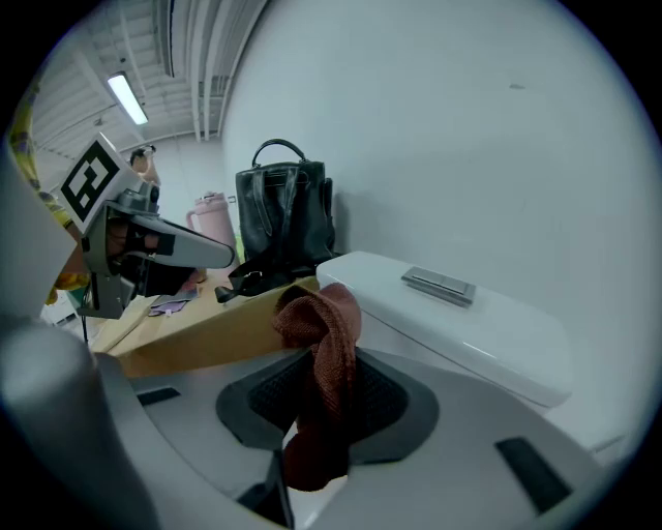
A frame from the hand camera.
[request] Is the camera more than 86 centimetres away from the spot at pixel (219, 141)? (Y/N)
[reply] Y
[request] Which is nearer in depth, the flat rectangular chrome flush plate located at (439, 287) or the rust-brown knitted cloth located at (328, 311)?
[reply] the rust-brown knitted cloth
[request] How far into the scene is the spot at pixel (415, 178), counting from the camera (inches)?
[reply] about 10.7 inches
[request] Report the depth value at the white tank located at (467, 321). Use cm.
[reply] about 11.7 centimetres
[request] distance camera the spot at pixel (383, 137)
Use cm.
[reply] about 29.0 centimetres
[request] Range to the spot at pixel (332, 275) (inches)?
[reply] about 9.2 inches
